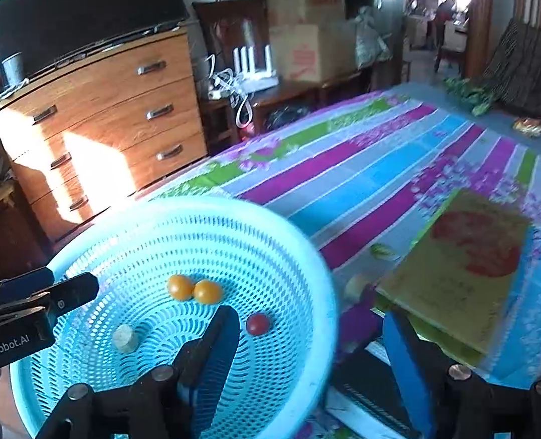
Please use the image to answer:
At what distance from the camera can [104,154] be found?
0.993m

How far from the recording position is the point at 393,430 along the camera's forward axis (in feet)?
0.592

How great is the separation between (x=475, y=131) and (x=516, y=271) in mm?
718

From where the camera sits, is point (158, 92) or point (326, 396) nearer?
point (326, 396)

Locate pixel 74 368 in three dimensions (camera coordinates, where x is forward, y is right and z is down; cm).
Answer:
(27.7, -23.8, 16.7)

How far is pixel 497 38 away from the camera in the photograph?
1.265 meters

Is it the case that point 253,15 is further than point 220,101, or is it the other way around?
point 253,15

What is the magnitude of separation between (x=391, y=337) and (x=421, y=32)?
6.002 m

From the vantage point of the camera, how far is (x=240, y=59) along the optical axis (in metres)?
1.419

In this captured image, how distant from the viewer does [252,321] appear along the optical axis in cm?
33.5

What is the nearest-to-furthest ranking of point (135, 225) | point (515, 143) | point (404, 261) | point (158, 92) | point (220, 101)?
point (404, 261) < point (135, 225) < point (515, 143) < point (158, 92) < point (220, 101)

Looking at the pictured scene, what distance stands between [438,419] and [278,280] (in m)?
0.290

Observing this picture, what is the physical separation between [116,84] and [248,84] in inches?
26.04

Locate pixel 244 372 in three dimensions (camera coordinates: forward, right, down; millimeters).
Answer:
(301, -31, 163)

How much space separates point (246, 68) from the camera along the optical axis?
141.0 centimetres

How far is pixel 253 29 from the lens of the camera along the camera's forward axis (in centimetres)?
148.4

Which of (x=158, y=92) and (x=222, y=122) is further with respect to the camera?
(x=222, y=122)

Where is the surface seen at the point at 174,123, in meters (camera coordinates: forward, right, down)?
(1.137, -0.386, -0.380)

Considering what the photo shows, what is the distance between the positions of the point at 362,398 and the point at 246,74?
1496 millimetres

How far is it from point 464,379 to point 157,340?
0.353m

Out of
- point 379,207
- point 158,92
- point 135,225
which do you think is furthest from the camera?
point 158,92

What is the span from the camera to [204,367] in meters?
0.081

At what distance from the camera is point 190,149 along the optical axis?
48.70 inches
